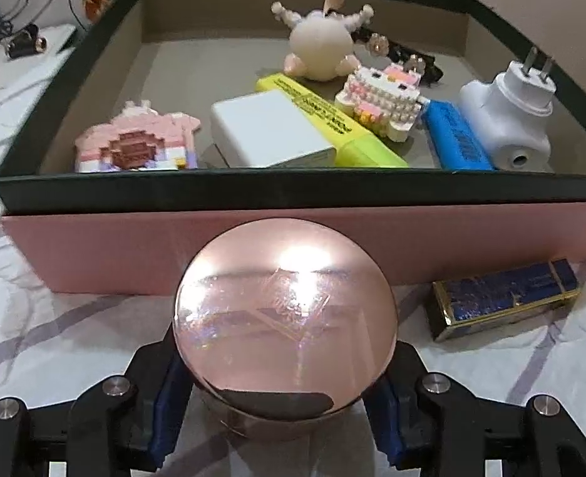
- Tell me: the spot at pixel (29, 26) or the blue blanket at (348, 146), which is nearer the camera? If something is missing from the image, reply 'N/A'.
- N/A
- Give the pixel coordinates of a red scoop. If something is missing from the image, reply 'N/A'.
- N/A
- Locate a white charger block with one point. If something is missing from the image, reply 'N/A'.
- (272, 135)
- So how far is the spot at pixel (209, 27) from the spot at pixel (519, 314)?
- 11.2 in
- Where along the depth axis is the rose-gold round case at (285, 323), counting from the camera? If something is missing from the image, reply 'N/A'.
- 2.9 in
